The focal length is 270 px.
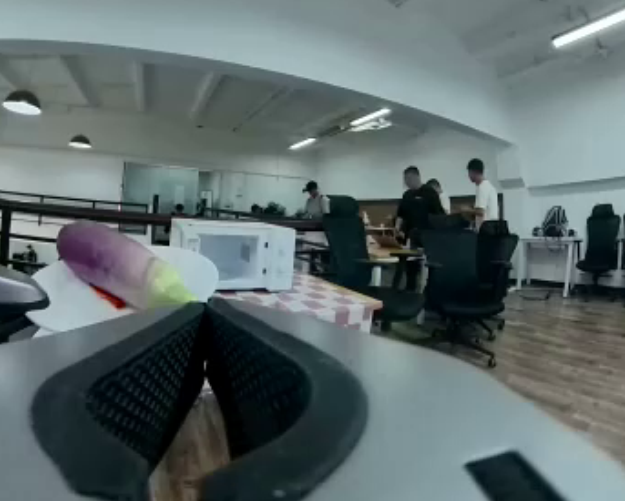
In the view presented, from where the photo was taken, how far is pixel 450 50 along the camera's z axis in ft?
10.377

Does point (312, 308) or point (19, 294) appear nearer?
point (19, 294)

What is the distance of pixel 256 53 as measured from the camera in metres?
1.770

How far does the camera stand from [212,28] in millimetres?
1538

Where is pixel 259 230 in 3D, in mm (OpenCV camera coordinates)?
(-202, -74, 1087)

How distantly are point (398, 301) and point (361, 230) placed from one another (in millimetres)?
607

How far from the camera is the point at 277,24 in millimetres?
1834

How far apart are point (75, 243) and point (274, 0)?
2.657 m

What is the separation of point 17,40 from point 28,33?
0.350ft

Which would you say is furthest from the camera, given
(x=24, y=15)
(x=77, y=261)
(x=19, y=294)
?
(x=24, y=15)

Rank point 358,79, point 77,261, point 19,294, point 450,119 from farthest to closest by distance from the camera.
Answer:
point 450,119
point 358,79
point 77,261
point 19,294

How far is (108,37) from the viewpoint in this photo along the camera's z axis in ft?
3.723

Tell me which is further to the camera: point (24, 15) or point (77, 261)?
point (24, 15)

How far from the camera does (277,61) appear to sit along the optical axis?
188.1 centimetres

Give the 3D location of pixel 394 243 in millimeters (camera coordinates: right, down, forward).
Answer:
(774, -52, 2777)

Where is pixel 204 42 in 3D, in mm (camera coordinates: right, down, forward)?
(-702, -1512, 1531)

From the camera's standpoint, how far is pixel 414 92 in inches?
109.69

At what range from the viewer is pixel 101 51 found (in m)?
1.198

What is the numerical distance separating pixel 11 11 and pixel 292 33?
7.719 feet

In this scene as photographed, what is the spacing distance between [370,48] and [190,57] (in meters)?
1.871

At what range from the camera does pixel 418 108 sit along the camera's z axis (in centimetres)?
282.4

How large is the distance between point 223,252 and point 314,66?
1.832 m
